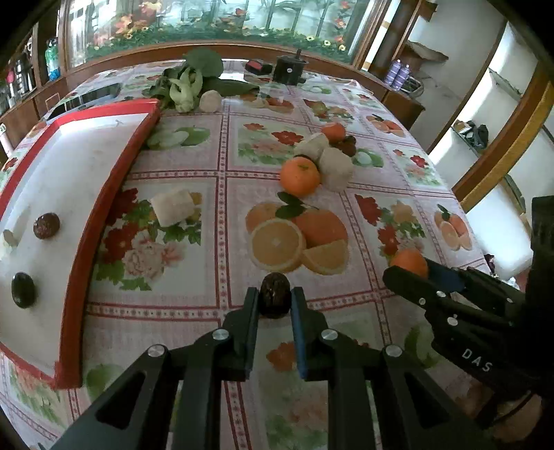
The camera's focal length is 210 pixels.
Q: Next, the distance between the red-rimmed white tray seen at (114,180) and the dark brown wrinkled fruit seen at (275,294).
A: Taking depth into account, the red-rimmed white tray seen at (114,180) and the dark brown wrinkled fruit seen at (275,294) are 15.1 cm apart.
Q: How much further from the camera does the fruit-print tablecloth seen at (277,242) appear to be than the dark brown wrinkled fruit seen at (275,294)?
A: The camera's distance to the fruit-print tablecloth seen at (277,242) is greater than its distance to the dark brown wrinkled fruit seen at (275,294) by 5.3 cm.
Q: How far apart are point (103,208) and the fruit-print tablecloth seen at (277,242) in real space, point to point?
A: distance from point (103,208) to the fruit-print tablecloth seen at (277,242) is roughly 14.0 cm
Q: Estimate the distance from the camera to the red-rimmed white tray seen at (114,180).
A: The depth of the red-rimmed white tray seen at (114,180) is 13.1 cm.
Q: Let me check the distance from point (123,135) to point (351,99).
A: Point (123,135) and point (351,99) are 45.0 cm apart.
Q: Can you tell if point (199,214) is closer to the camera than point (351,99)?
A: Yes.
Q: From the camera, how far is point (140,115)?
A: The camera sees point (140,115) at a depth of 19.8 cm.
